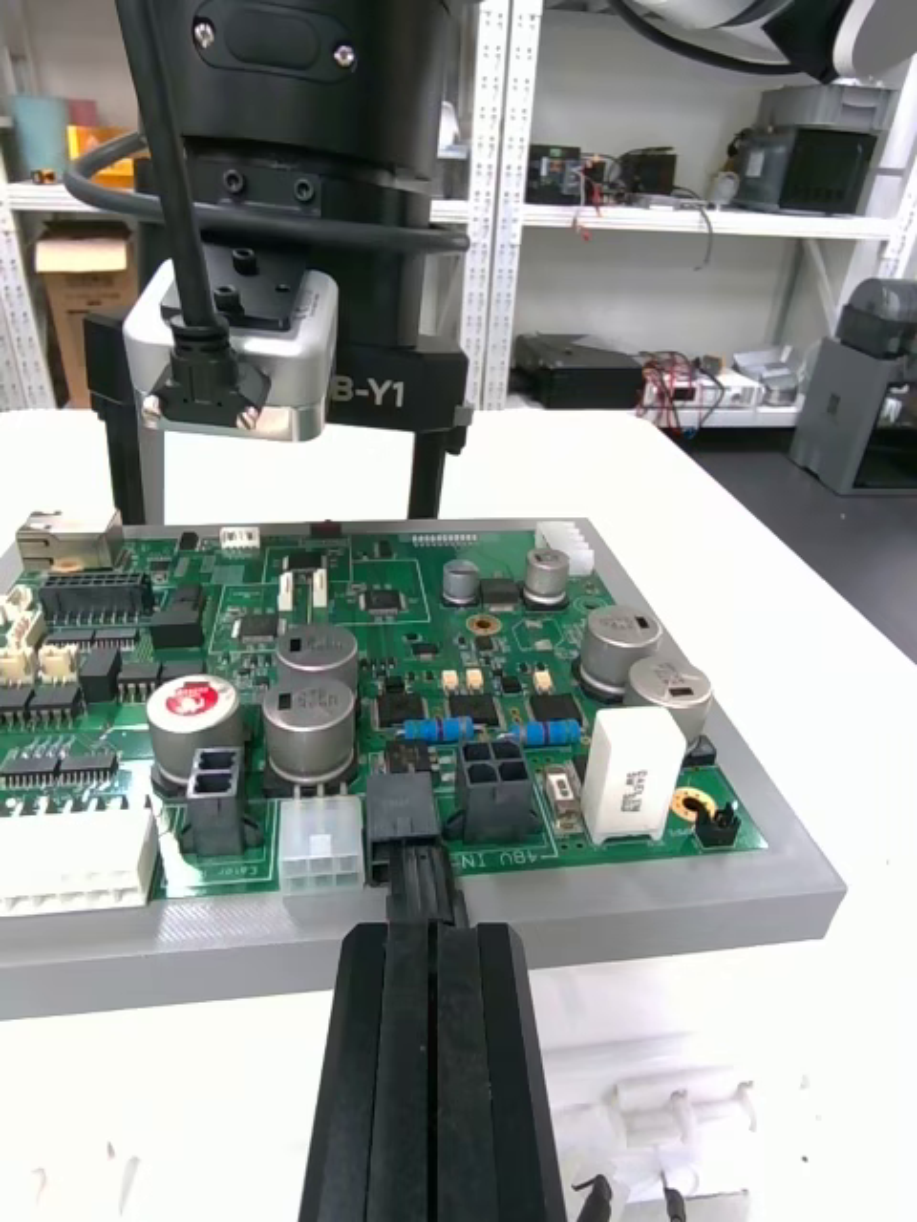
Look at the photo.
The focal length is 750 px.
If the black multi-pin socket near (493,783) is tapped gently on its left side as the camera sees it, so it shifts a bit, are the white socket near (319,841) and the black multi-pin socket near (493,783) closer together or further apart afterwards? Return JSON. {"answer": "further apart"}
Which side of the black multi-pin socket near (493,783), left or right from the camera's view, can a gripper come in from sideways with no risk of bumping the white socket near (319,841)? Return JSON. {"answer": "right"}
